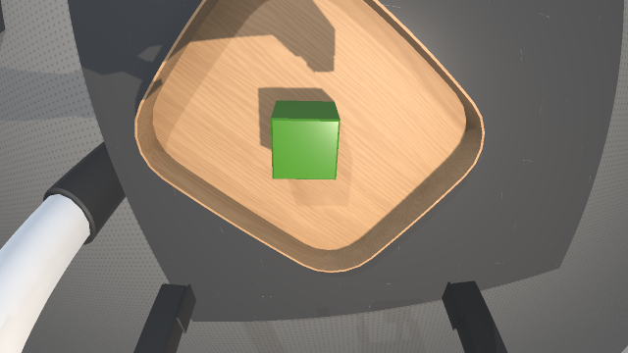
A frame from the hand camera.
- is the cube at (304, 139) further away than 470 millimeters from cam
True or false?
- false
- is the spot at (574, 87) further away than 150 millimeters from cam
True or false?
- true
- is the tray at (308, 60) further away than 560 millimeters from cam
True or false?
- false
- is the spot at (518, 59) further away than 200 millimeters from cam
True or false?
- true
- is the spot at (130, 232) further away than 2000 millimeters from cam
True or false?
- false
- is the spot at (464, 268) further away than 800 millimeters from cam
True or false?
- false
